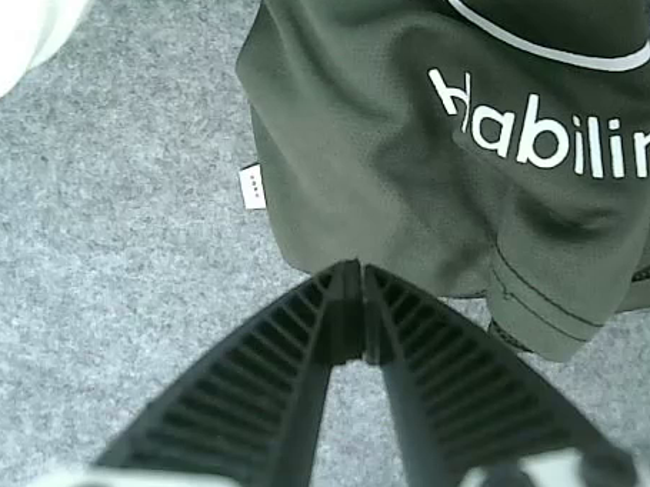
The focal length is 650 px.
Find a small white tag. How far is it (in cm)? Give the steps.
Pixel: (252, 177)
Opposite edges: (249, 168), (255, 209)
Apparent size = √((255 − 249)² + (209 − 168)²) = 41 px
Actual size ≈ 1.2 cm
Depth = focal length × actual size ÷ apparent size = 650 × 1.2 ÷ 41 = 19.0 cm
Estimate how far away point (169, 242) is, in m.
0.193
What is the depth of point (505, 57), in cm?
15.4
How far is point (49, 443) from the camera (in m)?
0.207
